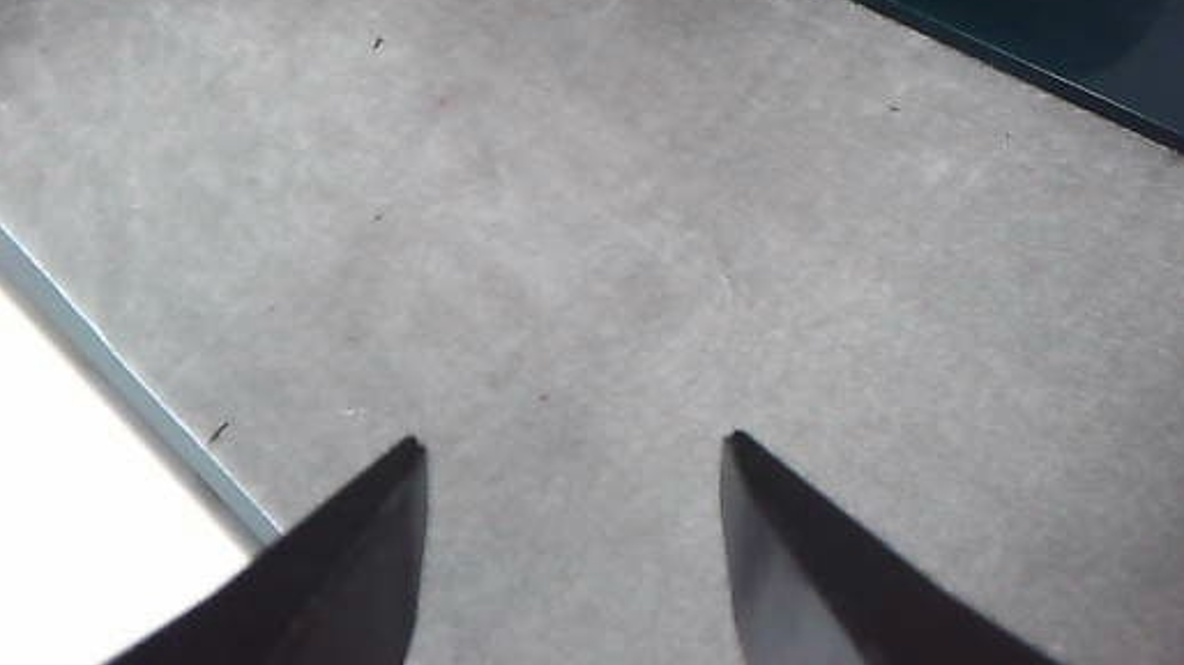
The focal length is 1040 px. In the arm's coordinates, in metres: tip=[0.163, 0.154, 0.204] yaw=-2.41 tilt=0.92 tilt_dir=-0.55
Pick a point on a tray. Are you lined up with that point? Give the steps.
Tray: pixel (1141, 14)
Going straight down, the gripper lands at: (805, 648)
Gap right in the image ≈ 0.119 m
Gap up in the image ≈ 0.174 m
Image right, in the arm's axes = (cos(yaw), sin(yaw)) = (cos(-2.41), sin(-2.41)) = (-0.744, -0.668)
Image up, in the arm's axes = (-sin(yaw), cos(yaw)) = (0.668, -0.744)
Move = gap right × image right + gap up × image up = 0.119 × (-0.744, -0.668) + 0.174 × (0.668, -0.744) = (0.028, -0.209) m
Goal = tip + move = (0.163, 0.154) + (0.028, -0.209) = (0.191, -0.055) m
Distance to move = √(0.028² + (-0.209)²) = 0.211 m
Lined up (within 0.02 m)? 0.211 ≥ 0.02, so no
